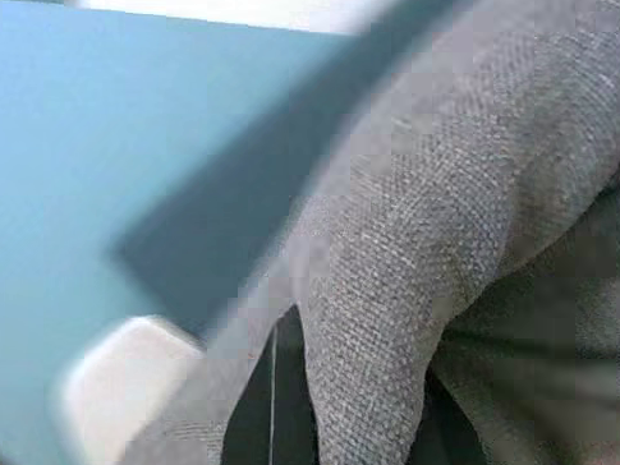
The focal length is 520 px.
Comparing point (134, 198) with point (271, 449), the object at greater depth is point (134, 198).
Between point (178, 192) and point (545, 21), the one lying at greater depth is point (178, 192).
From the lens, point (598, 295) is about 103 millimeters away.
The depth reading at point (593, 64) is 81 millimeters.
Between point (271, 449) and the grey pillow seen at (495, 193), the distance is 46 millimeters.
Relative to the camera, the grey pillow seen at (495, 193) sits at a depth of 73 millimeters.
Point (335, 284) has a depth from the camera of 73 millimeters.
